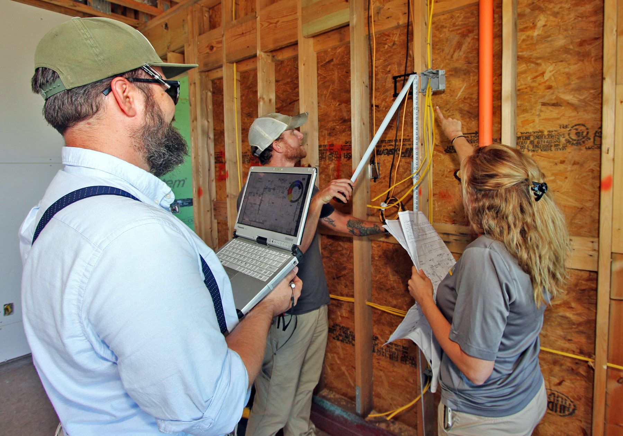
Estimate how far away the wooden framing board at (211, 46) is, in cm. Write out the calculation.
Opposite edges: (210, 30), (209, 70)
True size ≈ 32.1 cm
Apparent size = √((210 − 209)² + (70 − 30)²) = 40 px
Focal length ≈ 350 px
Depth = focal length × true size / apparent size = 350 × 32.1 / 40 = 280.9 cm
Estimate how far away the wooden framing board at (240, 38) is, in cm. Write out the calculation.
Opposite edges: (254, 14), (227, 62)
True size ≈ 40.4 cm
Apparent size = √((254 − 227)² + (62 − 14)²) = 55 px
Depth = focal length × true size / apparent size = 350 × 40.4 / 55 = 257.1 cm
